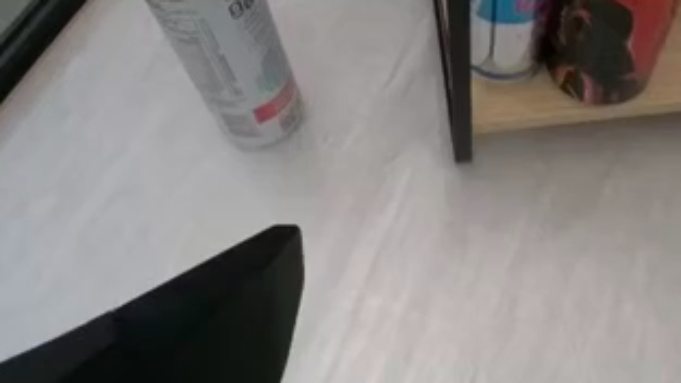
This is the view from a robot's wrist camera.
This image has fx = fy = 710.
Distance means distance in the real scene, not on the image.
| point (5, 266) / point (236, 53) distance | 20.5 centimeters |
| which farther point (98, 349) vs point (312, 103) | Point (312, 103) |
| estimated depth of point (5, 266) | 46.7 centimeters |
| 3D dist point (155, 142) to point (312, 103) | 10.5 centimeters |
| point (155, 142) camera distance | 49.0 centimeters |
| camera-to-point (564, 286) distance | 40.6 centimeters |
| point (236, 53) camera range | 38.1 centimeters |
